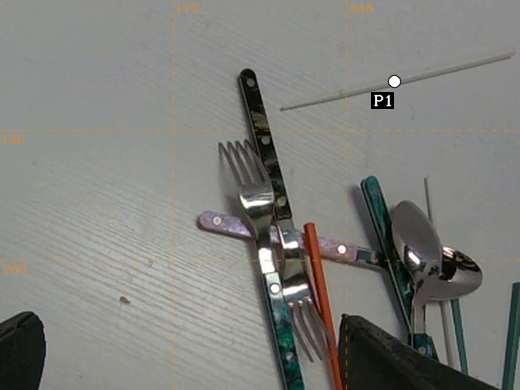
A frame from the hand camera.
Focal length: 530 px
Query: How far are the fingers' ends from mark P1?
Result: Approx. 35.4 centimeters
